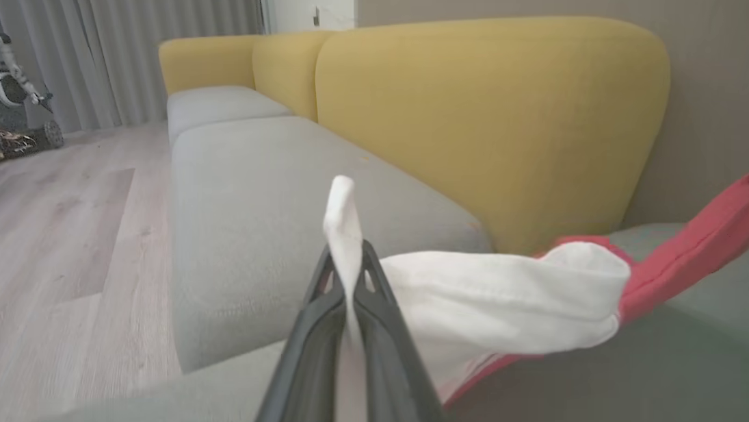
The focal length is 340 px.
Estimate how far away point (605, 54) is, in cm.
49.3
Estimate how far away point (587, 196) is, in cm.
59.3
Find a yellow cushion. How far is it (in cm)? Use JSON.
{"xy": [509, 107], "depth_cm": 58.7}
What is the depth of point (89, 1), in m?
2.53
